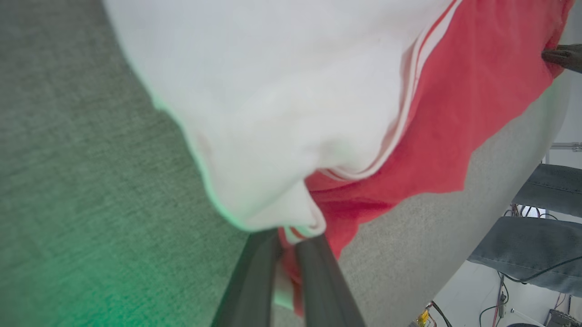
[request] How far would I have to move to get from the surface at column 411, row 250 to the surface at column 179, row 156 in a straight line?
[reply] 15.9 centimeters
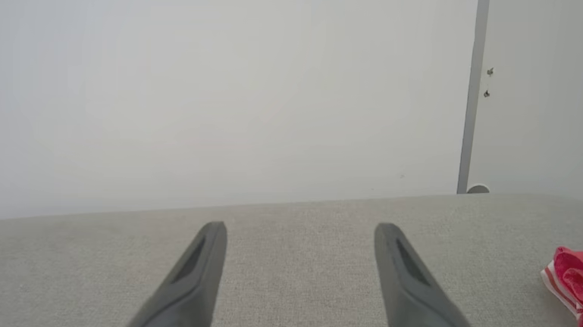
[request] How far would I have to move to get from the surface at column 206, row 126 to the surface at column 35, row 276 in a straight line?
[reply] 35.8 centimeters
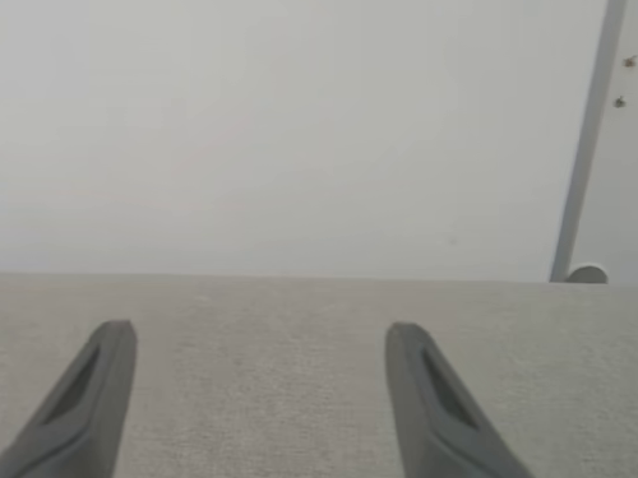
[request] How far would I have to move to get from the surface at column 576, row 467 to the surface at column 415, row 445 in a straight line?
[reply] 24.7 centimeters
